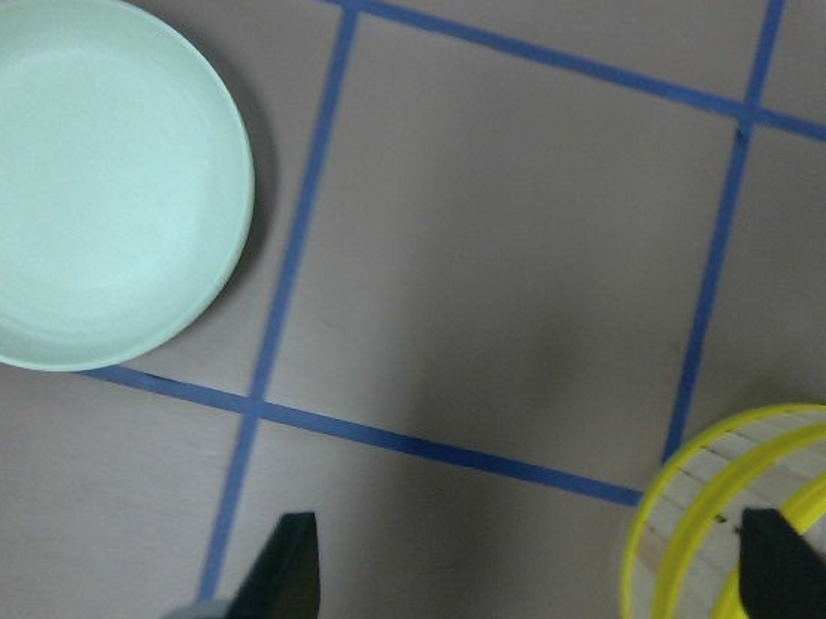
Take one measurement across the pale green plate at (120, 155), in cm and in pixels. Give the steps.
Physical span ≈ 19.5 cm
Edges: (121, 2), (121, 360)
Span in the image = 360 - 2 = 358 px
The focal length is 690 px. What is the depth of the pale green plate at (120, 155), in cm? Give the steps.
Distance = focal length × physical span / span in the image = 690 × 19.5 / 358 = 37.6 cm
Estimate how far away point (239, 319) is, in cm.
39.8
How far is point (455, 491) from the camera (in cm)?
40.2
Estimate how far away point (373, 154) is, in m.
0.407
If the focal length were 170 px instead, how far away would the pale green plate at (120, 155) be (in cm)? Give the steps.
Distance = focal length × physical span / span in the image = 170 × 19.5 / 358 = 9.3 cm
